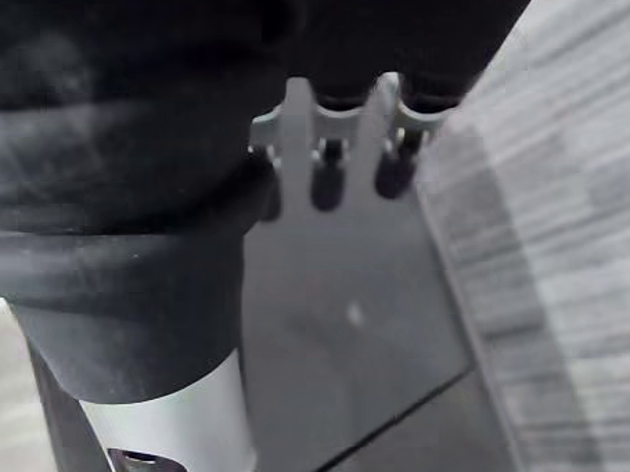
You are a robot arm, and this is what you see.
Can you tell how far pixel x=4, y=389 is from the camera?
Pixel x=4, y=389 sits about 5.6 inches away.
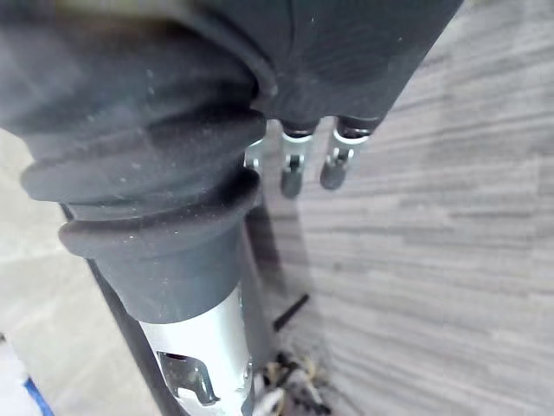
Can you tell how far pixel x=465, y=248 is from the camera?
Pixel x=465, y=248 sits about 24.2 inches away.
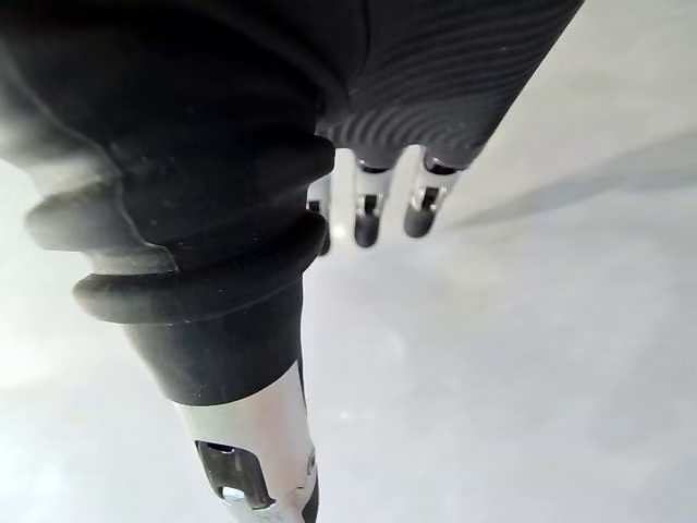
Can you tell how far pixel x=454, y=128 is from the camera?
Pixel x=454, y=128 sits about 3.5 inches away.
